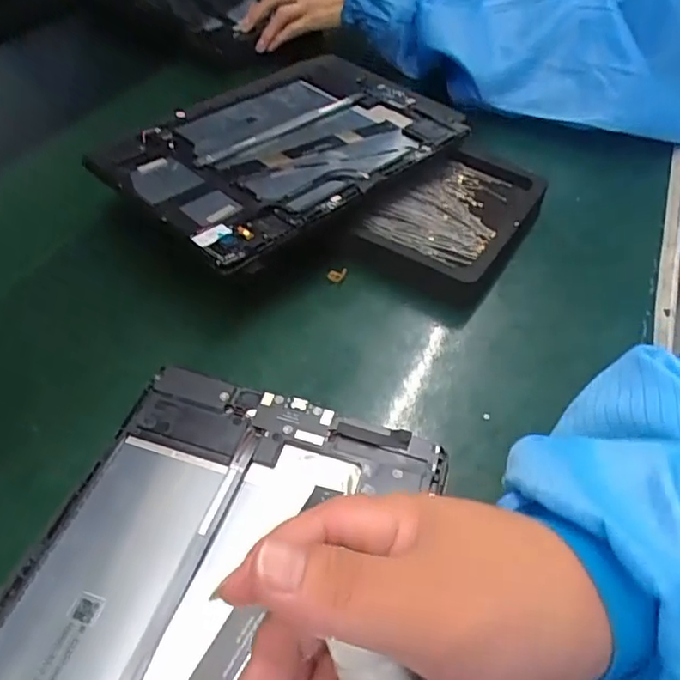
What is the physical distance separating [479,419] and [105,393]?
0.675 feet

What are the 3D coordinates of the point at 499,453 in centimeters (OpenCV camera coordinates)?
(8.5, 6.1, 32.2)

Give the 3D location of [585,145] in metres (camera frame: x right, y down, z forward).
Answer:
(0.219, -0.174, 0.535)

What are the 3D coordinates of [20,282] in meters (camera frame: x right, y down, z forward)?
(-0.202, -0.036, 0.378)

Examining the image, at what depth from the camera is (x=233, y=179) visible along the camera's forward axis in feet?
1.28

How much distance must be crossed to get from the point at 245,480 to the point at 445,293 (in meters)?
0.19

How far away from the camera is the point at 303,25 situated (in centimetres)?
61.2

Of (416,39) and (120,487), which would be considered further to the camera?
(416,39)

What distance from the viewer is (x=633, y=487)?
0.19 meters

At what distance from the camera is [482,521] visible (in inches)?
7.34

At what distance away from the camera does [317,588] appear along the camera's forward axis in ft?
0.52

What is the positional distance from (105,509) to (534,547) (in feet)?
0.58

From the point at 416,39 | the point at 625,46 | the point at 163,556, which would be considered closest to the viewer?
the point at 163,556

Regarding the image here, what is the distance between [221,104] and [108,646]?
0.37 m

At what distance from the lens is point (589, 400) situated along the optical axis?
25.5 cm

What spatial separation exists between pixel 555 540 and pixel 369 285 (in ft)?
0.78

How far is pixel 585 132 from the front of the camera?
0.54 meters

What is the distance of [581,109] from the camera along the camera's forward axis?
1.753ft

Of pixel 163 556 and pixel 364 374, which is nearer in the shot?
pixel 163 556

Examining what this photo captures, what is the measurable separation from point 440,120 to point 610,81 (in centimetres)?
18.3

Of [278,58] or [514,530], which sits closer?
[514,530]

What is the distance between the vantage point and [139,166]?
39.2 cm

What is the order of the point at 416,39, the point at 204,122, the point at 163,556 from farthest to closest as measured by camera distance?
the point at 416,39
the point at 204,122
the point at 163,556
